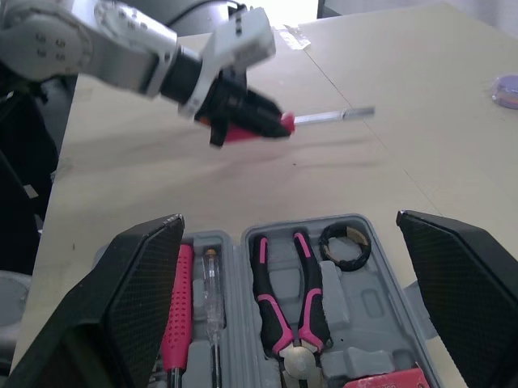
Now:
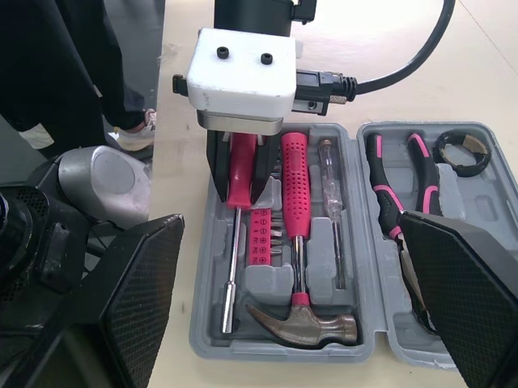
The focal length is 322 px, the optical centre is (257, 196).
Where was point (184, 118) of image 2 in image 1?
[71, 237]
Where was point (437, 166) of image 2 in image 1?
[320, 264]
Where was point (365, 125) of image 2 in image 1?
[249, 229]
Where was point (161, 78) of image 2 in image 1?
[53, 193]
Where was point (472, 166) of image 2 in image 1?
[353, 260]
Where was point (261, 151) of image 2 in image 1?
hidden
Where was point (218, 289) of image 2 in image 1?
out of view
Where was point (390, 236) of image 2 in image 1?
[273, 354]
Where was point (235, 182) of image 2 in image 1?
hidden
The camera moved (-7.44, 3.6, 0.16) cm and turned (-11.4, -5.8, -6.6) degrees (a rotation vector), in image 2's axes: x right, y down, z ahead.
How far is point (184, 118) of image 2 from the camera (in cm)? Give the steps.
In image 1: (71, 237)
Lens distortion: small
With the camera's turn undone = (71, 237) rotated by (11.4, 5.8, 6.6) degrees = (112, 154)
Parallax in x = 112 - 184 = -72 px
Pixels from centre = 112 - 257 = -145 px
Depth = (focal length * move right - pixels from centre * move ahead) / parallax = (322 * (-7.44) - (-145) * 0.16) / (-72) = (-2395.68 - (-23.2)) / (-72) = -2372.48 / (-72) = 33.0 cm
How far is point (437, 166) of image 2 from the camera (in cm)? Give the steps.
In image 1: (320, 264)
Lens distortion: small
With the camera's turn undone = (320, 264) rotated by (11.4, 5.8, 6.6) degrees = (348, 208)
Parallax in x = 348 - 437 = -89 px
Pixels from centre = 348 - 257 = 91 px
Depth = (focal length * move right - pixels from centre * move ahead) / parallax = (322 * (-7.44) - 91 * 0.16) / (-89) = (-2395.68 - 14.56) / (-89) = -2410.24 / (-89) = 27.1 cm
